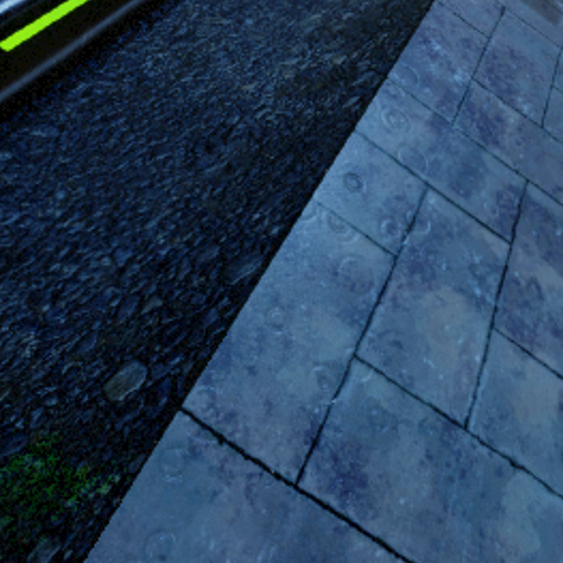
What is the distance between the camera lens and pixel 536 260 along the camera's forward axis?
2694mm

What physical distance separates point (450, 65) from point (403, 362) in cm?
159

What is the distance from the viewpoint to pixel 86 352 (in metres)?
2.41

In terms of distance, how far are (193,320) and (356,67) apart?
5.42 ft

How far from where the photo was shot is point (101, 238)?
283cm

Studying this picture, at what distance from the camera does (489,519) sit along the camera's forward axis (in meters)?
2.11

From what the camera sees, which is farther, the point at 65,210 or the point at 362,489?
the point at 65,210

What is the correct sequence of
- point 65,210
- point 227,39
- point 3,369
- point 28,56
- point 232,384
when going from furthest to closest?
point 227,39 → point 28,56 → point 65,210 → point 3,369 → point 232,384

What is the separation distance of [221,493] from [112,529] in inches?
10.1

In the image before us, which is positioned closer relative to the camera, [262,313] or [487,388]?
[262,313]

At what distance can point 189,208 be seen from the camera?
2.84 m

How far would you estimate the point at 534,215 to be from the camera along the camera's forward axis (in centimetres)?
282

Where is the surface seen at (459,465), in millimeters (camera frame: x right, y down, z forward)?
(535, 517, 2142)

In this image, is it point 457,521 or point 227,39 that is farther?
point 227,39

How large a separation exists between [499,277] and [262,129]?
129cm

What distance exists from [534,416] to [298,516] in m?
0.91

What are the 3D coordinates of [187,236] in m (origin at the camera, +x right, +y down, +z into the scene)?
(-0.35, -0.19, 2.70)

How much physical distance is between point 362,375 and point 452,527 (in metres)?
0.46

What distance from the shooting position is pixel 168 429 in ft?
6.09

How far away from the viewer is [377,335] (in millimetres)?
2228

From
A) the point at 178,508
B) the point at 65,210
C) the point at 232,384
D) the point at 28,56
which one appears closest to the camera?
the point at 178,508

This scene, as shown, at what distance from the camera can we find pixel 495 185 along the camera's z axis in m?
2.81

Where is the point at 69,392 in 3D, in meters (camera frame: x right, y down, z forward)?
(-0.62, 0.30, 2.29)
